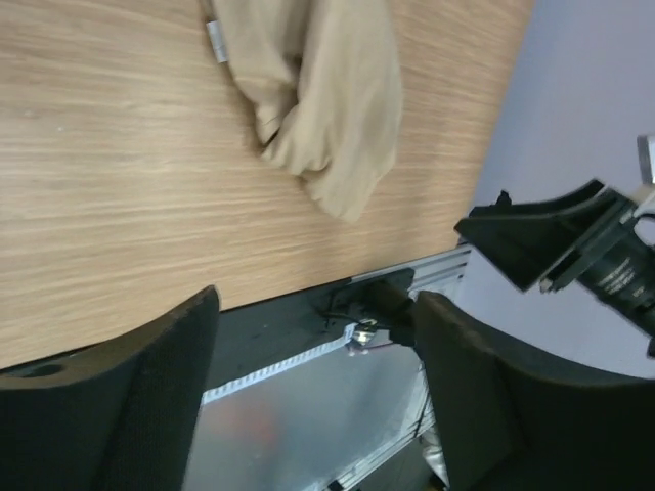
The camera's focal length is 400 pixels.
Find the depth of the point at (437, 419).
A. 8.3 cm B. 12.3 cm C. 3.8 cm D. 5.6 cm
B. 12.3 cm
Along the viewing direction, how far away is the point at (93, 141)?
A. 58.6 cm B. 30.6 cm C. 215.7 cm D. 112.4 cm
B. 30.6 cm
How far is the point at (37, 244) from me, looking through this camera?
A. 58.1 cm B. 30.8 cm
B. 30.8 cm
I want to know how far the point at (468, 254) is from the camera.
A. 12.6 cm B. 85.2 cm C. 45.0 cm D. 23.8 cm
B. 85.2 cm
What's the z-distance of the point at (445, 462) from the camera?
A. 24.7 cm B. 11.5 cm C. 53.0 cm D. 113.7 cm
B. 11.5 cm
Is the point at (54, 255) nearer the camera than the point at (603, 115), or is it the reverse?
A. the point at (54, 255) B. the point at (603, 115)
A. the point at (54, 255)
